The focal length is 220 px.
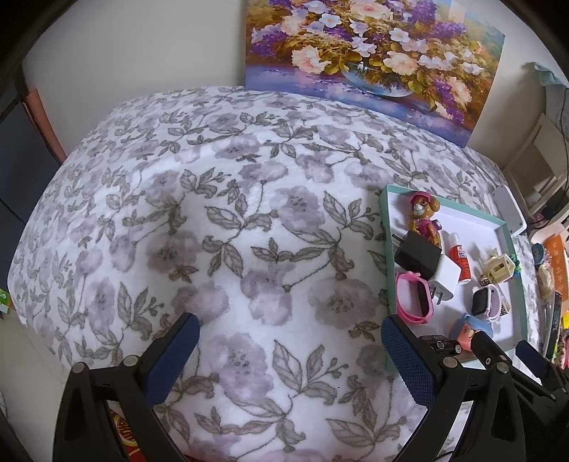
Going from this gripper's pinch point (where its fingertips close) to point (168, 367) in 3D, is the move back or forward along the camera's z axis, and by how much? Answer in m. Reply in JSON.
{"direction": "back", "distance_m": 0.059}

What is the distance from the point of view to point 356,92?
0.390 metres

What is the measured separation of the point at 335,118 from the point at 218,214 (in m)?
0.306

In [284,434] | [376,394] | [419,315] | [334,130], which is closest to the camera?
[284,434]

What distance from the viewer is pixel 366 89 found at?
0.377 m

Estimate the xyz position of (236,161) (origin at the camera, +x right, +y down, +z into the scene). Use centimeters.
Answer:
(-7.9, -13.7, 31.1)

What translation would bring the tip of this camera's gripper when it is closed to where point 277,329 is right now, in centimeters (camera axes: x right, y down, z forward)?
(-1.1, 4.6, 8.1)

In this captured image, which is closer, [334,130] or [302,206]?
[302,206]

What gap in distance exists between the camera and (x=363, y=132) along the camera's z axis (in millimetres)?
363

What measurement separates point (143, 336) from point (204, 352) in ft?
0.260

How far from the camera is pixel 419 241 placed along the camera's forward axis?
0.229 meters

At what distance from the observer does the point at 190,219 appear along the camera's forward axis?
0.262m

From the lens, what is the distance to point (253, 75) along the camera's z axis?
0.400 meters

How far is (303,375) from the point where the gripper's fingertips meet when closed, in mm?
109

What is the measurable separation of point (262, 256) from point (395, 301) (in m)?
0.154

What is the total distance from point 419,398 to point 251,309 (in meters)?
0.181

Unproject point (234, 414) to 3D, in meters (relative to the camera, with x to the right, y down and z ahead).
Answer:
(-0.053, 0.163, 0.168)

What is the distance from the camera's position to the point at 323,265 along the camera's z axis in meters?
0.244

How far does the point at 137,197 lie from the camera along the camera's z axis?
10.86 inches

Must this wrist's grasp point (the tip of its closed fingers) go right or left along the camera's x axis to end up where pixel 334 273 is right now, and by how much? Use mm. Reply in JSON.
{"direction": "right", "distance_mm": 52}

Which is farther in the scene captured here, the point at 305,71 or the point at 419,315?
the point at 305,71

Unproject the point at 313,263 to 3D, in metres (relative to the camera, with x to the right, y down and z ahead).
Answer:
(0.028, 0.015, 0.244)

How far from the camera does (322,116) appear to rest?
1.245ft

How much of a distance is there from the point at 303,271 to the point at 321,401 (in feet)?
0.464

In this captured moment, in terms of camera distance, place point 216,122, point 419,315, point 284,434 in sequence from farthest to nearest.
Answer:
point 216,122 → point 419,315 → point 284,434

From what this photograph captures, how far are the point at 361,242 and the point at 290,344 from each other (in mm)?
147

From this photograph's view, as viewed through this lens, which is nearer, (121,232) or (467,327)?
(467,327)
